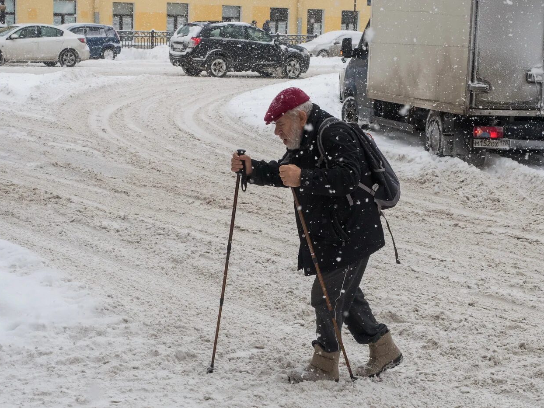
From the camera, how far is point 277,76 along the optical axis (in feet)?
84.8

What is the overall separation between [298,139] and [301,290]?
79.7 inches

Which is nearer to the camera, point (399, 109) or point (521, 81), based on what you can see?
point (521, 81)

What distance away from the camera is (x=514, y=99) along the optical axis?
9.71m

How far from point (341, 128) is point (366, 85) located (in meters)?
9.90

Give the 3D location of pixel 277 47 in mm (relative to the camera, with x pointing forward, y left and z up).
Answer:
(25257, -165, 5141)

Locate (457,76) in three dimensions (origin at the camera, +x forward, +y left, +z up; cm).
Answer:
(986, -236, 162)

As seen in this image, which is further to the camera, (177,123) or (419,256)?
(177,123)

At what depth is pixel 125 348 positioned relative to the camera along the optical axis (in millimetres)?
4540

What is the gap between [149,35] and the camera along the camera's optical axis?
3977cm

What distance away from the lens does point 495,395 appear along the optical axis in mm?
4115

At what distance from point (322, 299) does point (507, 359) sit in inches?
50.9

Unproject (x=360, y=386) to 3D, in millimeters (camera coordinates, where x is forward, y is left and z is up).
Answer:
(4185, -483, -990)

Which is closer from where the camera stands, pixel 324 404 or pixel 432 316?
pixel 324 404

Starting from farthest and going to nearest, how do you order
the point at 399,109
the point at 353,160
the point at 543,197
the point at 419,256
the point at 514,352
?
the point at 399,109, the point at 543,197, the point at 419,256, the point at 514,352, the point at 353,160

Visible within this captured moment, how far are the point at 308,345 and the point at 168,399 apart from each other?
111 centimetres

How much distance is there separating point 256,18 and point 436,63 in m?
37.1

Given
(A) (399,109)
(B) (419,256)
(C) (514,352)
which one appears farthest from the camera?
(A) (399,109)

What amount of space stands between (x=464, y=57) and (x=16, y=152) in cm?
612

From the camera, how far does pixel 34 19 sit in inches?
1628

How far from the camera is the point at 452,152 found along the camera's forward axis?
10365mm

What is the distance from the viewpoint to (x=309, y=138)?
12.9 ft

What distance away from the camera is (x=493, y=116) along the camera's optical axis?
10.0 m
